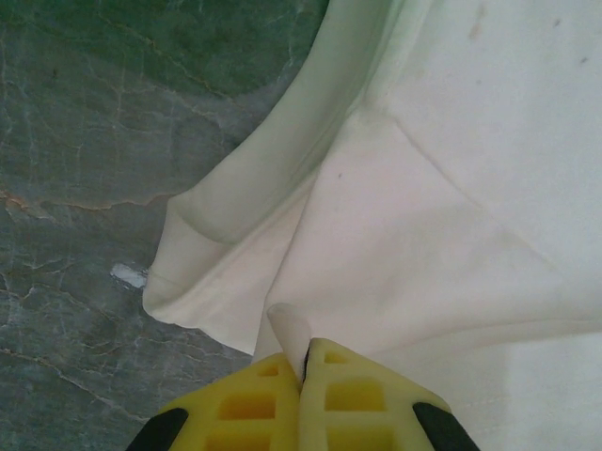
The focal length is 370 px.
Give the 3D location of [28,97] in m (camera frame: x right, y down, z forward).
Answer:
(-0.111, -0.054, 0.152)

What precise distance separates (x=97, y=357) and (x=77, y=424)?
1.48 inches

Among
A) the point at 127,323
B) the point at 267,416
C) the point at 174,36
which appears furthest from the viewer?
the point at 127,323

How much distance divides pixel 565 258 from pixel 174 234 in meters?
0.189

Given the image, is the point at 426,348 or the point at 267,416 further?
the point at 426,348

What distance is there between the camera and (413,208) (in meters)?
0.167

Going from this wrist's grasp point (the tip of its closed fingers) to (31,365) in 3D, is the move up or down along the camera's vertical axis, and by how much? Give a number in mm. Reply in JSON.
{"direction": "down", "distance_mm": 31}

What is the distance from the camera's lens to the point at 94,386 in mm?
178

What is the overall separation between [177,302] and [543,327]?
182 mm

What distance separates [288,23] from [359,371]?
14.1 cm

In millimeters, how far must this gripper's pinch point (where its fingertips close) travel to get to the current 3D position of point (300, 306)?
75

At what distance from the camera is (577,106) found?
0.170m

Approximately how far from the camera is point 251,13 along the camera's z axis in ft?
0.502

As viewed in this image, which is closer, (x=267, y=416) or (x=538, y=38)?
(x=267, y=416)

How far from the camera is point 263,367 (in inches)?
3.14

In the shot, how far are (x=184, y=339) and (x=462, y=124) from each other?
16.3cm

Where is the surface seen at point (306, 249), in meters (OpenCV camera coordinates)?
(0.004, 0.010, 0.164)

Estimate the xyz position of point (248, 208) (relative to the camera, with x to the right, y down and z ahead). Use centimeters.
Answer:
(-2.1, -0.8, 16.7)

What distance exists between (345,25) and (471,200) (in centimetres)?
9.6

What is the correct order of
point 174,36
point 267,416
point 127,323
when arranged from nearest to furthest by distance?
point 267,416, point 174,36, point 127,323

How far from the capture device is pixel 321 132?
0.164 metres

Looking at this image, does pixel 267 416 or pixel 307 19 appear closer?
pixel 267 416

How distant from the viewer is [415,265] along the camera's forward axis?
170 mm

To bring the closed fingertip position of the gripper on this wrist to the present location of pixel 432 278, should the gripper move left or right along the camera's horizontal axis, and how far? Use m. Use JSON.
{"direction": "right", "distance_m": 0.062}

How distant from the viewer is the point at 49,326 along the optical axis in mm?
170

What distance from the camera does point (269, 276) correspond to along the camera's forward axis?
0.552 ft

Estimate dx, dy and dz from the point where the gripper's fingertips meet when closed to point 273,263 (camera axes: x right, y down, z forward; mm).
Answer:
(-12, -18, 74)
